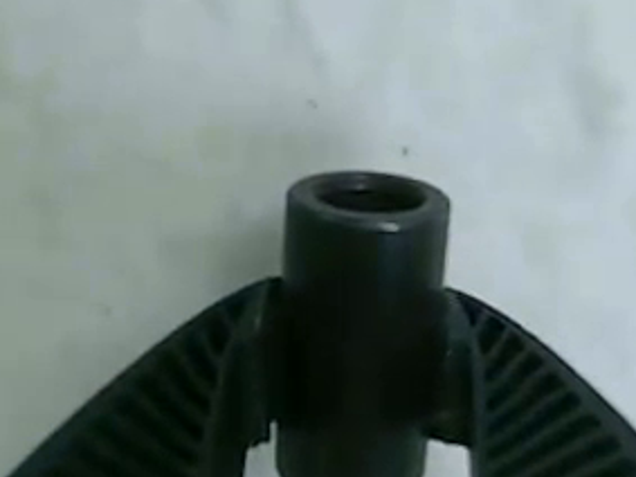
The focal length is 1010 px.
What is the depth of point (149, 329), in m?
0.135
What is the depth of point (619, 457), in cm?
9.9
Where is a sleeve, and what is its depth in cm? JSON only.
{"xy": [360, 358], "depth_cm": 11.4}
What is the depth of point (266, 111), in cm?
13.2
